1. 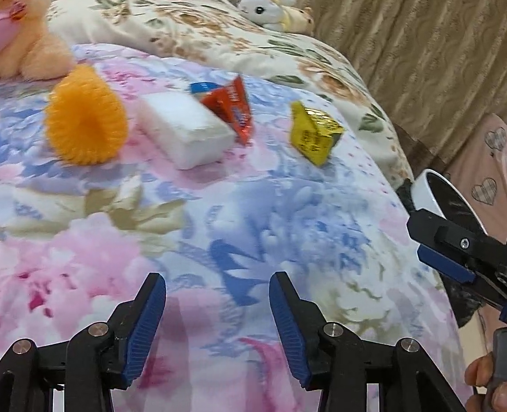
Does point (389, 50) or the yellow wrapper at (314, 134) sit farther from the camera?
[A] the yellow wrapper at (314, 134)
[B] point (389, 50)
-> [B] point (389, 50)
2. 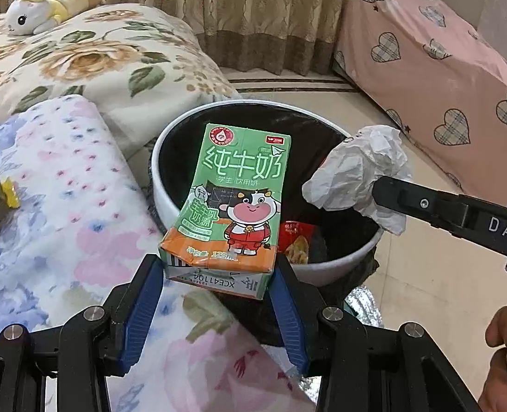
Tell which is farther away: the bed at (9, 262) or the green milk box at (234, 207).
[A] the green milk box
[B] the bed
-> [B] the bed
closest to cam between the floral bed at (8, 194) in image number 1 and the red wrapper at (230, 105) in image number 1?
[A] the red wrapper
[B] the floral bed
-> [B] the floral bed
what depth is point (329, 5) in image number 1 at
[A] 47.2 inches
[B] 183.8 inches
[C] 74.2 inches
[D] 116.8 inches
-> [A] 47.2 inches
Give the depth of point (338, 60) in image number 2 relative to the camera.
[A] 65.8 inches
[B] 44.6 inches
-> [A] 65.8 inches
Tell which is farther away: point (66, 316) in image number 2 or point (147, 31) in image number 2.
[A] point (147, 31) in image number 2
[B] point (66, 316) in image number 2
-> [A] point (147, 31) in image number 2
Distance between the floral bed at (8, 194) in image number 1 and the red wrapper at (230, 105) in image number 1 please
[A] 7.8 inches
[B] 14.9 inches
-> [A] 7.8 inches
